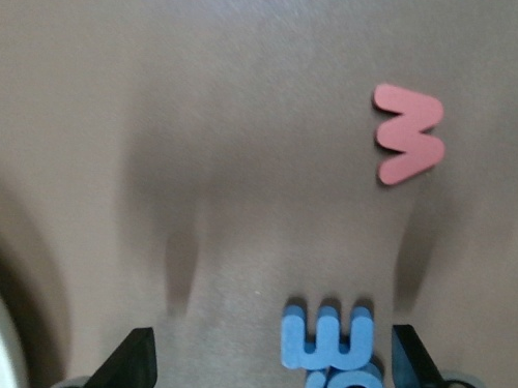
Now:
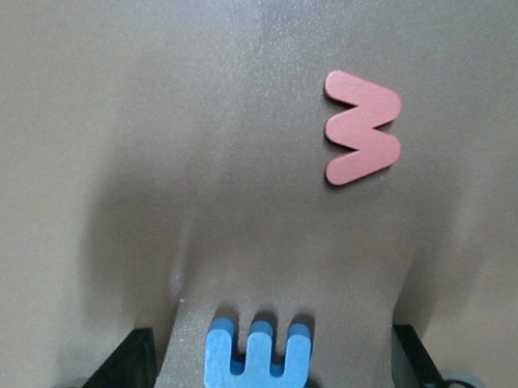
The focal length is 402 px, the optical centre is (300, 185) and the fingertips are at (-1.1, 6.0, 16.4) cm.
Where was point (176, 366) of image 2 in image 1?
[255, 349]
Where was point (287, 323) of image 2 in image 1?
[350, 307]
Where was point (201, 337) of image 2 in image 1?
[275, 323]
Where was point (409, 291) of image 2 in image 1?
[457, 273]
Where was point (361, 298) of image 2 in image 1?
[414, 282]
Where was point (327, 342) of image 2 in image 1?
[386, 322]
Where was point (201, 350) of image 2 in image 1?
[276, 334]
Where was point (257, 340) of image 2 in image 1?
[326, 323]
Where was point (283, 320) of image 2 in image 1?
[346, 304]
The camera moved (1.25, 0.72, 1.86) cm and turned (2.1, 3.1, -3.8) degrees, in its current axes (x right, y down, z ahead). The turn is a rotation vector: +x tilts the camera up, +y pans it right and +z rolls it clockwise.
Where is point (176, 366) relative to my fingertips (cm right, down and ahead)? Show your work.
Match in image 1: (255, 349)
Lens distortion: small
Corrected for the turn = (255, 349) rotated by (-2.1, -3.1, 3.8) degrees = (220, 364)
Disparity in x = 220 - 176 = 44 px
Pixels from centre = 220 - 300 = -80 px
Depth = (focal length * move right - pixels from centre * move ahead) / disparity = (402 * 1.25 - (-80) * 1.86) / 44 = (502.5 - (-148.8)) / 44 = 651.3 / 44 = 14.8 cm
Right of the camera = (x - centre x) * depth / focal length = (176 - 300) * 14.8 / 402 = -4.6 cm
Down from the camera = (y - centre y) * depth / focal length = (366 - 185) * 14.8 / 402 = 6.7 cm
From the fingertips = (right, down, depth) - fingertips = (-4.6, 6.7, 14.8) - (-1.1, 6.0, 16.4) = (-3.5, 0.7, -1.6) cm
Between the fingers? maybe
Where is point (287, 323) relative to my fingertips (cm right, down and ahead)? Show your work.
Match in image 1: (350, 307)
Lens distortion: small
Corrected for the turn = (350, 307) rotated by (-2.1, -3.1, 3.8) degrees = (320, 325)
Disparity in x = 320 - 287 = 33 px
Pixels from centre = 320 - 300 = 20 px
Depth = (focal length * move right - pixels from centre * move ahead) / disparity = (402 * 1.25 - 20 * 1.86) / 33 = (502.5 - 37.2) / 33 = 465.3 / 33 = 14.1 cm
Right of the camera = (x - centre x) * depth / focal length = (287 - 300) * 14.1 / 402 = -0.5 cm
Down from the camera = (y - centre y) * depth / focal length = (323 - 185) * 14.1 / 402 = 4.8 cm
From the fingertips = (right, down, depth) - fingertips = (-0.5, 4.8, 14.1) - (-1.1, 6.0, 16.4) = (0.6, -1.2, -2.3) cm
Between the fingers? maybe
